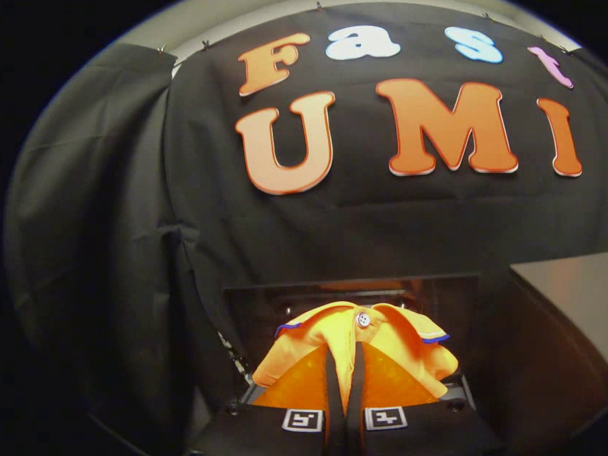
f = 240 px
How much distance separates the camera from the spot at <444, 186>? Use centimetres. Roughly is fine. 55 centimetres
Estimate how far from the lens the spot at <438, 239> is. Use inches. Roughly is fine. 23 inches
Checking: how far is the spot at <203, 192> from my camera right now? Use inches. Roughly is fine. 32 inches
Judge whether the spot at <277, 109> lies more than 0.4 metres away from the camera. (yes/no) Yes
